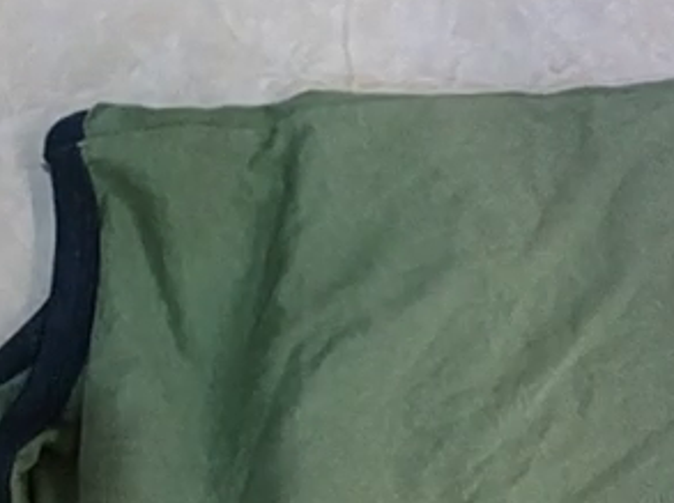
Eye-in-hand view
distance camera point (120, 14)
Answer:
About 30.3 cm.
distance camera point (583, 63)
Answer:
About 35.6 cm.
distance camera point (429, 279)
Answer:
About 31.3 cm.
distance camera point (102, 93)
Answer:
About 29.5 cm.
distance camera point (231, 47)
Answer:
About 31.2 cm.
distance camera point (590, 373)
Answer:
About 32.4 cm.
